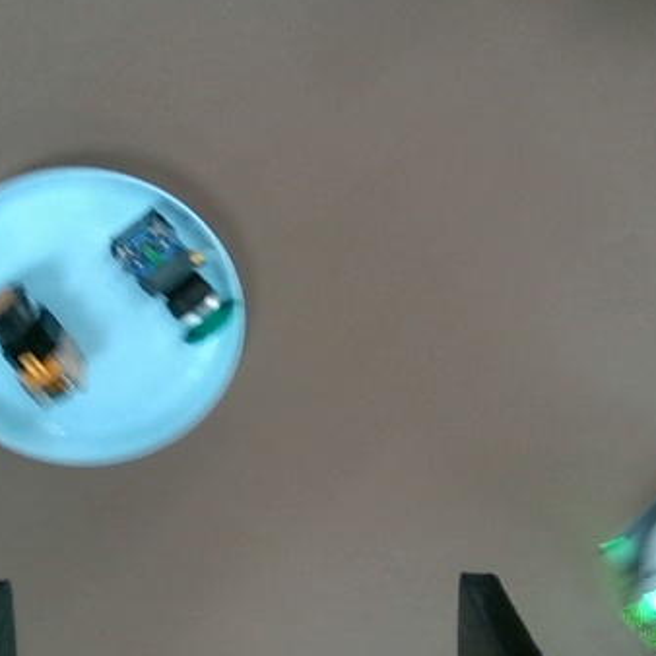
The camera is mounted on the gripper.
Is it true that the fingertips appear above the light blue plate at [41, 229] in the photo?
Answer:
No
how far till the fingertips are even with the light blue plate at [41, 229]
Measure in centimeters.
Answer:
27.5 cm
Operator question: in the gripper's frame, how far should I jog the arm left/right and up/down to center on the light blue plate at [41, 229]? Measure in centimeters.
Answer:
Left 13.1 cm, up 8.3 cm
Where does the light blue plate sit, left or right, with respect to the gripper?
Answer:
Left
